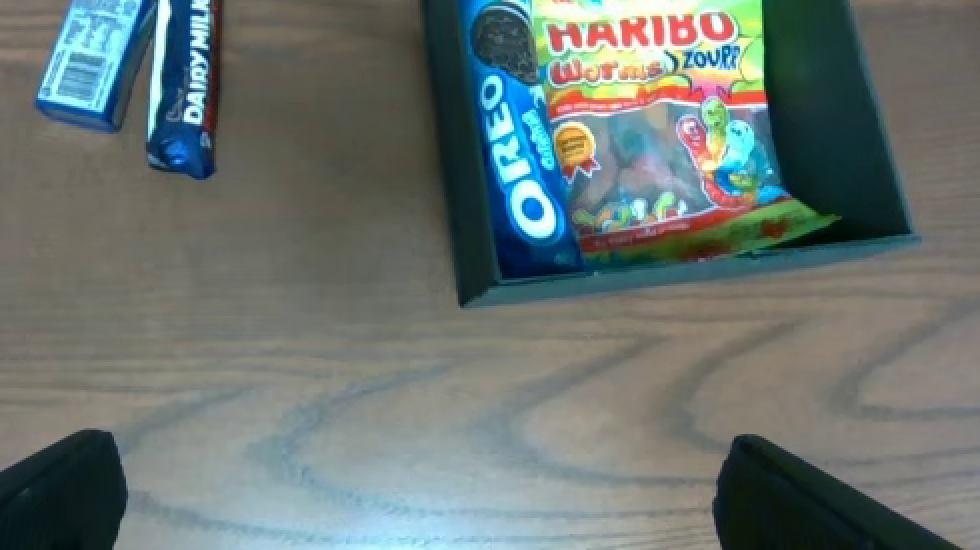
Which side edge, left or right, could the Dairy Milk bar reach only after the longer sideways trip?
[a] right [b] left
a
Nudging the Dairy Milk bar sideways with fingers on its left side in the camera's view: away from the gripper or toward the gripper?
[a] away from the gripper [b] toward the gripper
b
